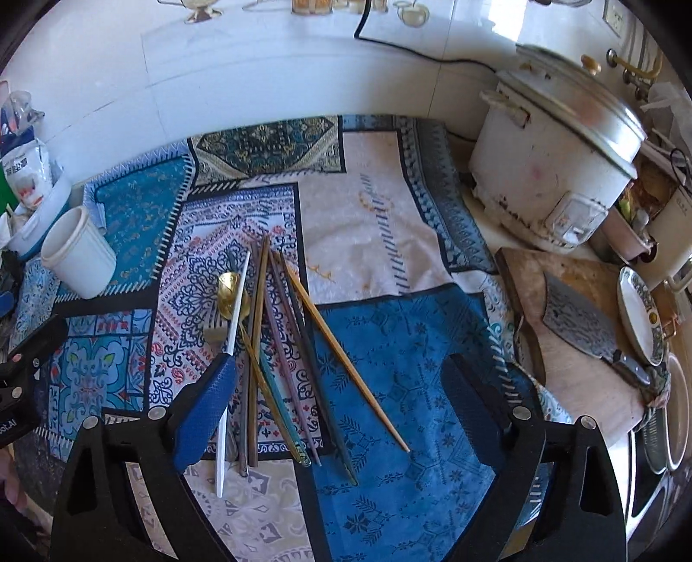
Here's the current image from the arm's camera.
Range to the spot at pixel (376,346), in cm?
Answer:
24.0 centimeters
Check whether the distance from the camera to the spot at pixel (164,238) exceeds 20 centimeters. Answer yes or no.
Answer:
yes
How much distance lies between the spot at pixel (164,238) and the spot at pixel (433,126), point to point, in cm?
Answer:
43.9 centimeters
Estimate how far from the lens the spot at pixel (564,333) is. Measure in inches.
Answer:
9.0 inches
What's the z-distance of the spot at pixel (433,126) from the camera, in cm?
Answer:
36.2 centimeters
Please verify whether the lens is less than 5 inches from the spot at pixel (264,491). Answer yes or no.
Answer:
no
